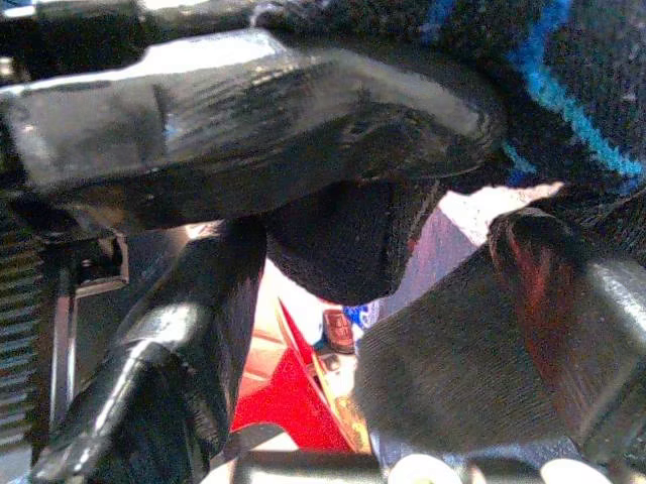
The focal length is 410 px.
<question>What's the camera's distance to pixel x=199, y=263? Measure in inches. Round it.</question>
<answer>Roughly 3 inches from the viewpoint.</answer>
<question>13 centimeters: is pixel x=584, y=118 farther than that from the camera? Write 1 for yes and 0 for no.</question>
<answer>0</answer>
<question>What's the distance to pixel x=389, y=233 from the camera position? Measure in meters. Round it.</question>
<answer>Somewhere near 0.09 meters.</answer>
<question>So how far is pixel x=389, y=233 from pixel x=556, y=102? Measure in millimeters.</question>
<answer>About 43 millimeters, straight-line.</answer>
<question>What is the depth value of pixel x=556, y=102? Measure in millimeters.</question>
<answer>The camera is 60 millimeters from pixel x=556, y=102.</answer>
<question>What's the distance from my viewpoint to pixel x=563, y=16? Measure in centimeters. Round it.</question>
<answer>Around 6 centimeters.</answer>
